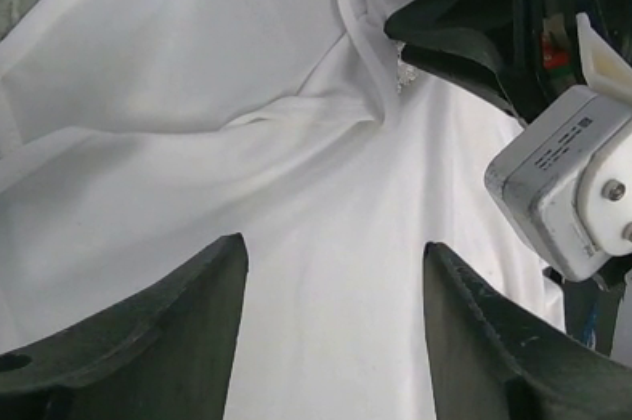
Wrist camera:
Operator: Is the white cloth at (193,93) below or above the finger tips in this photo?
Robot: Above.
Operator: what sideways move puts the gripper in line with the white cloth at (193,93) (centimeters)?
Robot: Left by 5.7 cm.
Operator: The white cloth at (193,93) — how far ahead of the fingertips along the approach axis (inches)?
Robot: 3.6 in.
